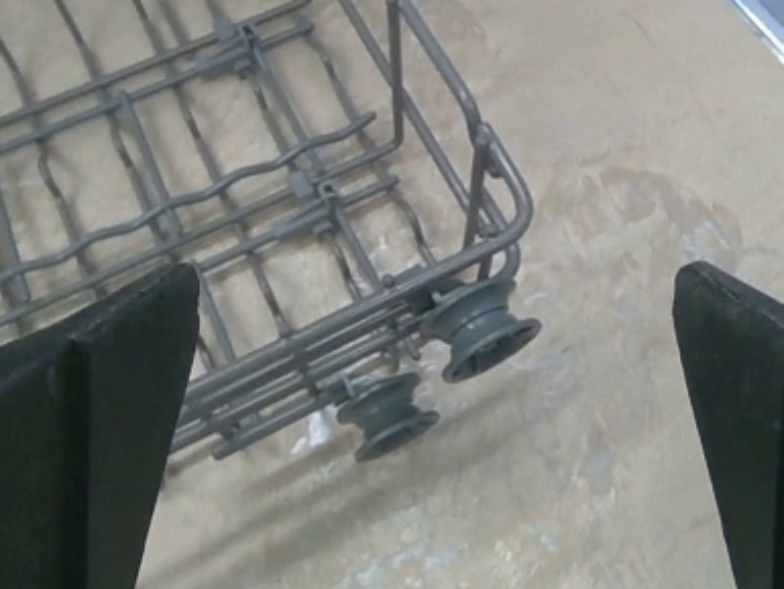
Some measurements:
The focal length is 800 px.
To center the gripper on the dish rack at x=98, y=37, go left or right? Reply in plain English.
Relative to my fingers, the dish rack at x=98, y=37 is on my left.
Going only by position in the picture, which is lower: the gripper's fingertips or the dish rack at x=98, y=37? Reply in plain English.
In the picture, the gripper's fingertips appear lower than the dish rack at x=98, y=37.
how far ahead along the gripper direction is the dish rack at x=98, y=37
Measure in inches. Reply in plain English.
The remaining forward travel before the fingers are even with the dish rack at x=98, y=37 is 7.6 inches.
